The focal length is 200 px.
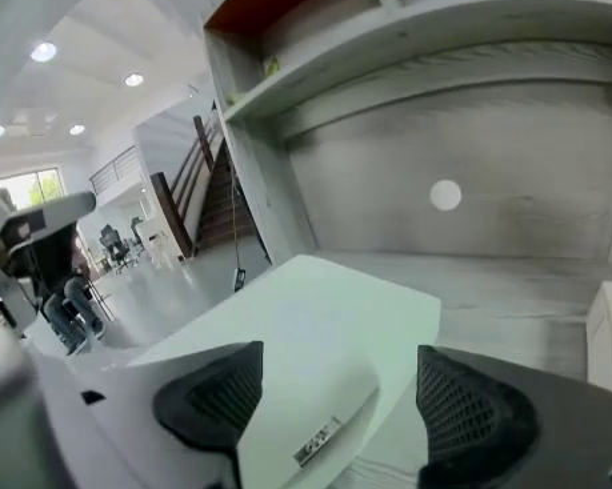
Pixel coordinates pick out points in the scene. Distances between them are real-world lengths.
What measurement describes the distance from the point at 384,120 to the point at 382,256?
0.255 m

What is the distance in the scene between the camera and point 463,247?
286 mm

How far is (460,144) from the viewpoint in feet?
0.735

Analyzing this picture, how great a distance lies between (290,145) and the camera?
417mm

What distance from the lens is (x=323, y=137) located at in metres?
0.362

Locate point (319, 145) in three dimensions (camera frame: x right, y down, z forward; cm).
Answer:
(2.2, -19.5, 37.6)

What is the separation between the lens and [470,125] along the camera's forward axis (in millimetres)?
203

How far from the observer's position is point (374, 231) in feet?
1.285

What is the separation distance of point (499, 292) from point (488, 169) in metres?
0.181

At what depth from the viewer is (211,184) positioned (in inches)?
147.69

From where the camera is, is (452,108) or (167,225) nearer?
(452,108)

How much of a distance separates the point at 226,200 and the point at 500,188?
374.7 centimetres

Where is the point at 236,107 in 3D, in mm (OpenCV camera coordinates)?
(-120, -223, 295)

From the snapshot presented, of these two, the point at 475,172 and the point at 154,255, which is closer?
the point at 475,172

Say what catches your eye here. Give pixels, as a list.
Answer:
- pale green board [303,331]

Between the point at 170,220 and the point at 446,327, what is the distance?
127.75 inches

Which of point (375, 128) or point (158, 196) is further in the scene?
point (158, 196)

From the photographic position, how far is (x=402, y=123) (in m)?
0.264
